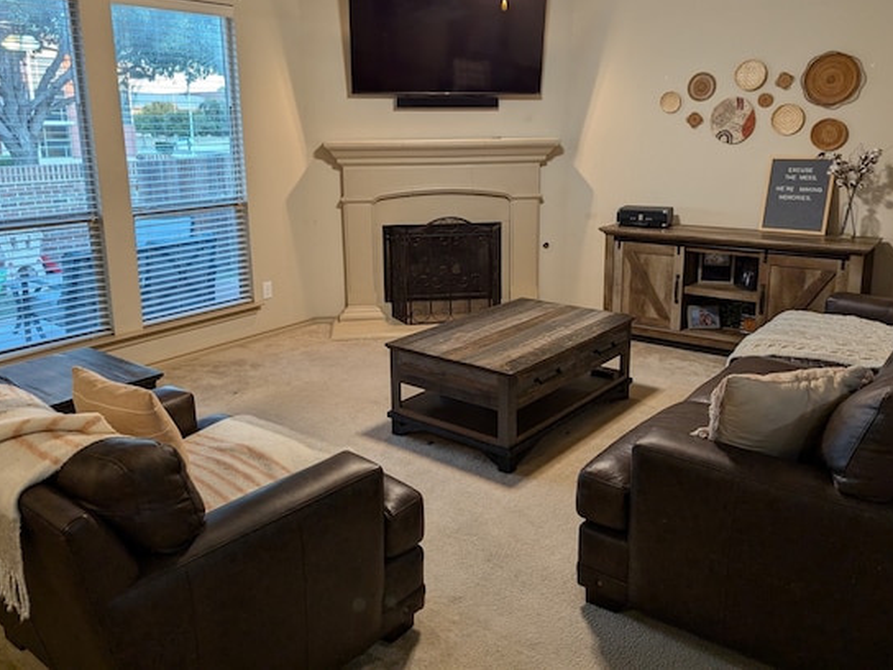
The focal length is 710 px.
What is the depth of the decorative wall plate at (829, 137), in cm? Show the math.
Edge pixels: (810, 135), (849, 135)
True size ≈ 24.8 cm
Size in pixels = 849 - 810 = 39 px
Depth = focal length · true size / size in pixels = 710 · 24.8 / 39 = 451.5 cm
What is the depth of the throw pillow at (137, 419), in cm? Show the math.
Edge pixels: (73, 368), (187, 459)
True size ≈ 40.1 cm
Size in pixels = √((187 - 73)² + (459 - 368)²) = 146 px
Depth = focal length · true size / size in pixels = 710 · 40.1 / 146 = 195.0 cm
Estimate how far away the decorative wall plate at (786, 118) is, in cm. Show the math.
Edge pixels: (770, 119), (805, 119)
True size ≈ 22.8 cm
Size in pixels = 805 - 770 = 35 px
Depth = focal length · true size / size in pixels = 710 · 22.8 / 35 = 462.5 cm
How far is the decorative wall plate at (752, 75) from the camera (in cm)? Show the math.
Edge pixels: (733, 75), (767, 75)
True size ≈ 22.7 cm
Size in pixels = 767 - 733 = 34 px
Depth = focal length · true size / size in pixels = 710 · 22.7 / 34 = 474.0 cm
